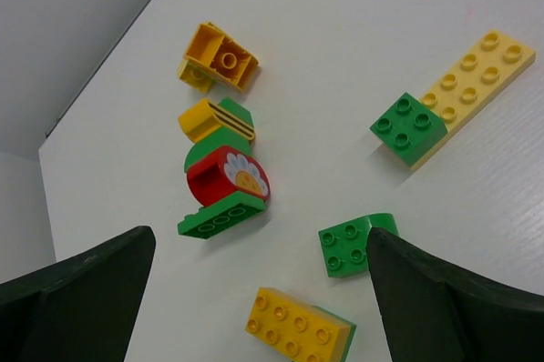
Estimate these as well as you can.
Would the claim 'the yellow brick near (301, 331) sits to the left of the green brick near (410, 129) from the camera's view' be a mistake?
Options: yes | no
no
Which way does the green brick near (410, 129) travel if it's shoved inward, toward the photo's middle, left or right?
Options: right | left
left
